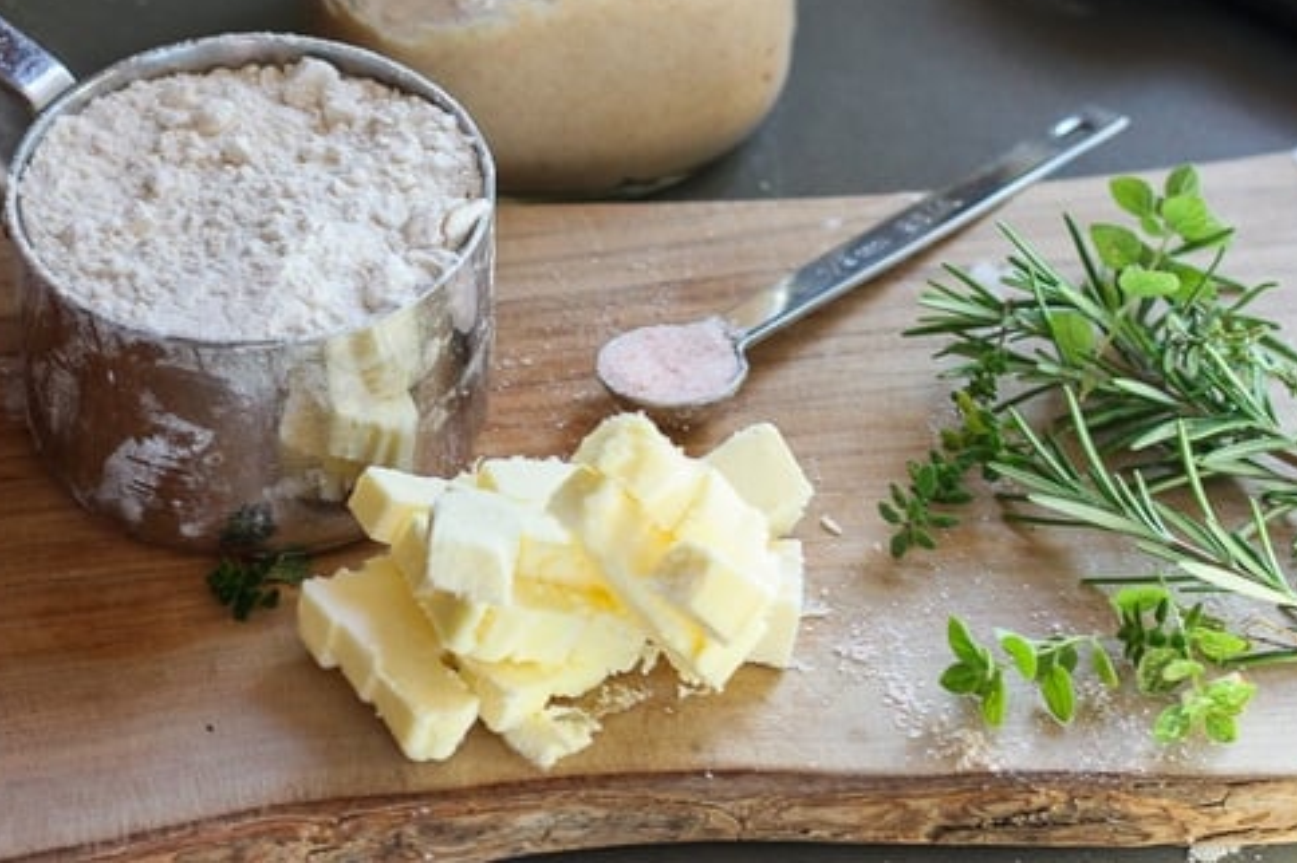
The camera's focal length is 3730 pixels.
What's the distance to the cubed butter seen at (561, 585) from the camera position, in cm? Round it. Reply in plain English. The cubed butter seen at (561, 585) sits 60 cm from the camera.
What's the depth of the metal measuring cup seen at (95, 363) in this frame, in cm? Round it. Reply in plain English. The metal measuring cup seen at (95, 363) sits 62 cm from the camera.
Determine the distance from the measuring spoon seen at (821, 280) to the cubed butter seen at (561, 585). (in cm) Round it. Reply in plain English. The measuring spoon seen at (821, 280) and the cubed butter seen at (561, 585) sit about 11 cm from each other.
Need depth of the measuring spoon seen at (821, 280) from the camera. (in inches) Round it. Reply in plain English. Along the camera's viewing axis, the measuring spoon seen at (821, 280) is 27 in out.
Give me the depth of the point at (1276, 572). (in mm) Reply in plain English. The point at (1276, 572) sits 628 mm from the camera.
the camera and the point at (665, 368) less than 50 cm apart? Nope.
